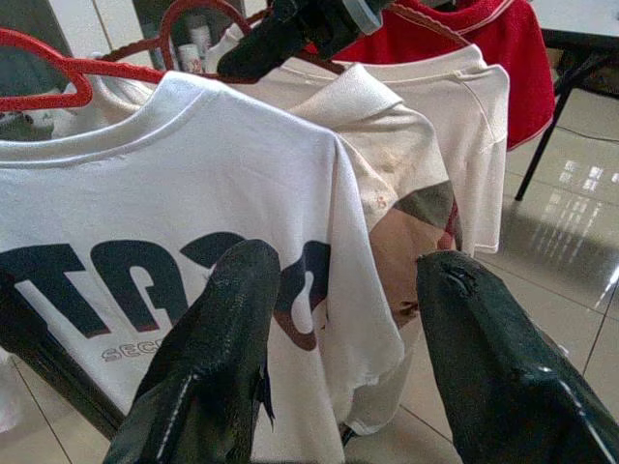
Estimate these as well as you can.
> Estimate the distance between the camera and the spot at (273,281). (in cm) A rough figure will do.
10 cm
> Give the depth of the spot at (526,16) relative to the camera. (in cm) A rough figure will do.
48 cm
> Range to the spot at (209,333)? (in cm) A rough figure will do.
6 cm
> what is distance of the spot at (447,130) to the camera
(in cm) A rough figure will do.
43 cm
> Is the spot at (419,64) nearer the camera than the spot at (195,347), or is it the reverse?
the spot at (195,347)
> What is the Euclidean distance between the spot at (493,142) and the spot at (209,333)? (in cm) A rough figure will do.
42 cm
> Give me the range from the camera to the spot at (493,142). (in cm) A rough figure will do.
41 cm
> Report the point-to-point distance between the spot at (195,347) and the spot at (526,16). (in cm) A rough figure will do.
58 cm
